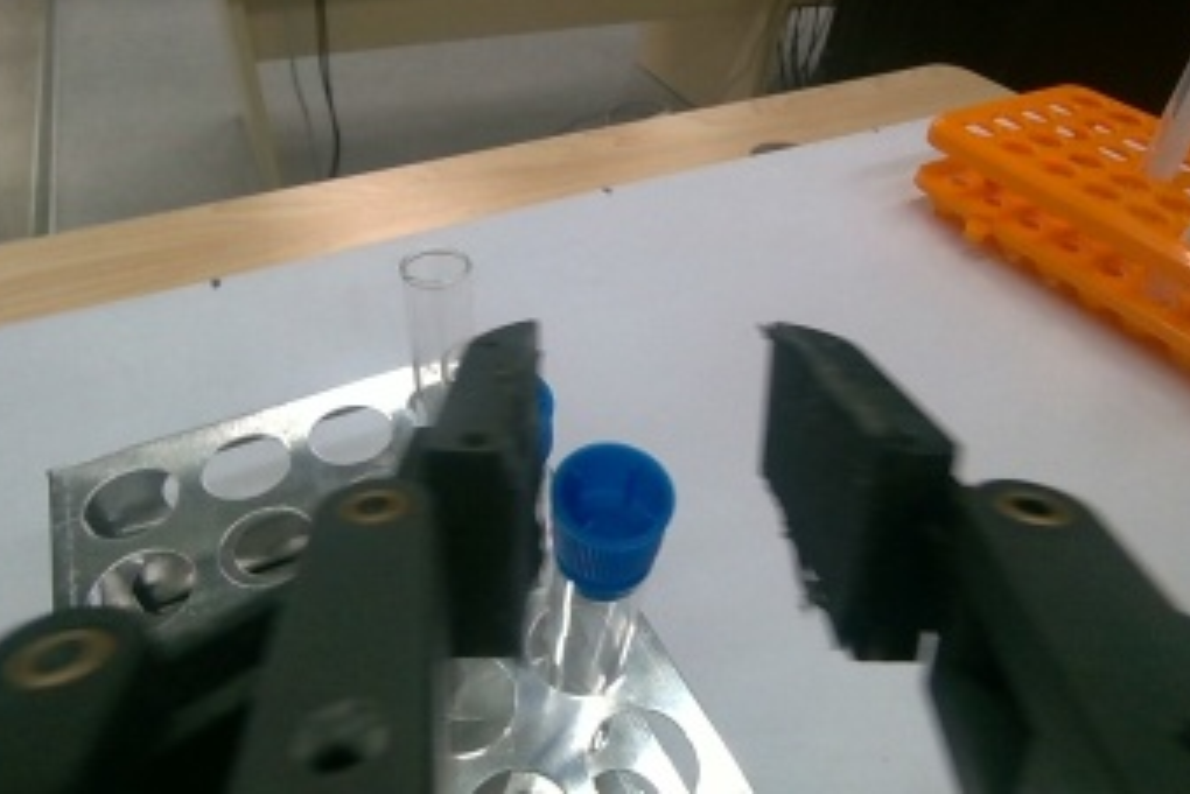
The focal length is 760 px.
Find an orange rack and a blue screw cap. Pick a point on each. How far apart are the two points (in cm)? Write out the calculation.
Orange rack: pixel (1044, 190), depth ≈ 34.7 cm
Blue screw cap: pixel (610, 484), depth ≈ 9.0 cm
Difference in the image plane ≈ 23.2 cm
Depth difference = 34.7 − 9.0 = 25.7 cm
Distance = √(difference in the image plane² + depth difference²) = √(23.2² + 25.7²) = 34.6 cm
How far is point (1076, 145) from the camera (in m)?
0.374
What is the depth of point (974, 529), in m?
0.068
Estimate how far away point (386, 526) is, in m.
0.070
